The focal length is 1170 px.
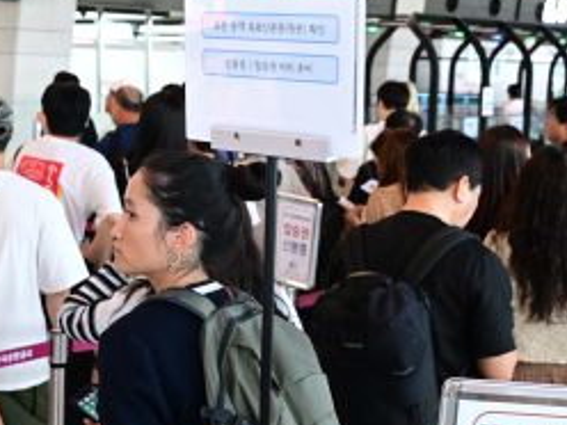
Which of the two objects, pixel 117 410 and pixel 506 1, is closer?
pixel 117 410

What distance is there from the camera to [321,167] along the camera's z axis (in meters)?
5.15

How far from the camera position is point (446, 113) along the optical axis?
49.3 feet

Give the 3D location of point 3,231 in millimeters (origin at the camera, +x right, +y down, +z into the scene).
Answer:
(-940, 65, 3865)

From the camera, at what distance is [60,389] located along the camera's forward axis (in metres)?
3.69

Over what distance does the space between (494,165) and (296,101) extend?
8.92ft

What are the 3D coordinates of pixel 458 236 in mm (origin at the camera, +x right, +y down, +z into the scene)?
(448, 64, 3041)

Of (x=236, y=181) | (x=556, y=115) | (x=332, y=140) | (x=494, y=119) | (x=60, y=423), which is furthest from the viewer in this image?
(x=494, y=119)

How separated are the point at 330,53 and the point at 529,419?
26.0 inches

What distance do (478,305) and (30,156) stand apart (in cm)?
239

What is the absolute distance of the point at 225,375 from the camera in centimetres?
202

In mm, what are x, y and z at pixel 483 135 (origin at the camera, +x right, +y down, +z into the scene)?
(854, -325, 5104)

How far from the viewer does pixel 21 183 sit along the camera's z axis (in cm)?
390

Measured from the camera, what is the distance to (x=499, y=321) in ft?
9.97

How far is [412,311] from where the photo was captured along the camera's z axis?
9.22ft

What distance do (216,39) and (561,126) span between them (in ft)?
16.5

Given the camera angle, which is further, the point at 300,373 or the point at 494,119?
the point at 494,119

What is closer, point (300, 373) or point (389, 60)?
point (300, 373)

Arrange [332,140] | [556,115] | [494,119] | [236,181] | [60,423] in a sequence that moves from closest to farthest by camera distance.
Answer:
[332,140]
[236,181]
[60,423]
[556,115]
[494,119]

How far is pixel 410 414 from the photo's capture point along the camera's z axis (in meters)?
2.93

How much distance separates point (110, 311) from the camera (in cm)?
308

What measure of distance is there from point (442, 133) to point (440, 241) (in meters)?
0.29

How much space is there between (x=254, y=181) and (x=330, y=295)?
42cm
